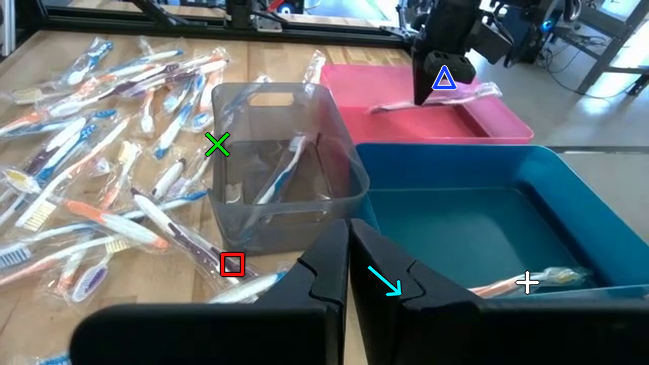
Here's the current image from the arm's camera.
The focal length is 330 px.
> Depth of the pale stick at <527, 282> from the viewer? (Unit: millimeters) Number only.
317
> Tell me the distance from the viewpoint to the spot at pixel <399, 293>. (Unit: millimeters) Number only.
61
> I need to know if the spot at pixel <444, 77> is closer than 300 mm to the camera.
No
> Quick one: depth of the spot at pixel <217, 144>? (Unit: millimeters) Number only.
373
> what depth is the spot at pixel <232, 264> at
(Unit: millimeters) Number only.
295
